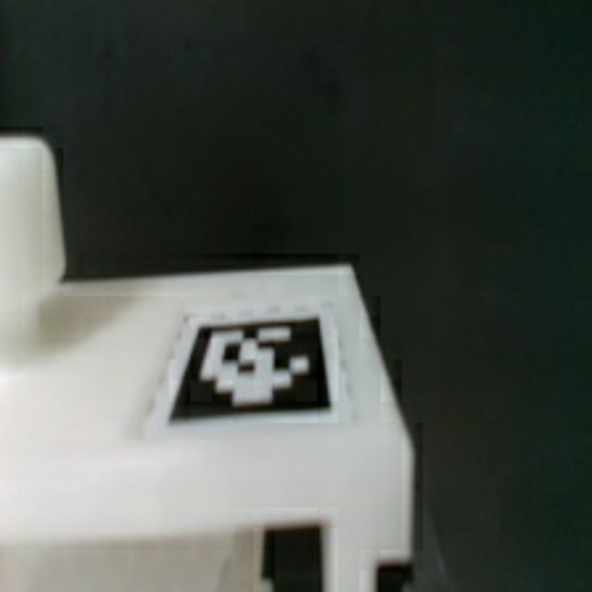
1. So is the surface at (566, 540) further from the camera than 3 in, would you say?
Yes
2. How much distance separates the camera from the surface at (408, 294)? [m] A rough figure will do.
Roughly 0.14 m
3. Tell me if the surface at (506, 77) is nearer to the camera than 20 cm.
Yes
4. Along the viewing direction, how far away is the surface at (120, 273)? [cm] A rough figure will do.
Roughly 14 cm
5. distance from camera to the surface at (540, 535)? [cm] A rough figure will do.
Roughly 16 cm
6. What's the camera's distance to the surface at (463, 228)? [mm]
Roughly 142 mm
